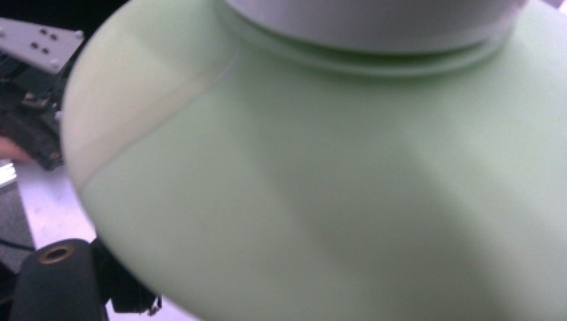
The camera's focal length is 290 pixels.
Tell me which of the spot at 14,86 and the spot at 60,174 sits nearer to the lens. spot at 14,86
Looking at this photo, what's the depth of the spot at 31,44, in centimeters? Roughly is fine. 24
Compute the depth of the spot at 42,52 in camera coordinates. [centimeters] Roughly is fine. 25
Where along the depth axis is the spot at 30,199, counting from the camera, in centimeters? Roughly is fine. 30
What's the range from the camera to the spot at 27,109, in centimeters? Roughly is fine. 25
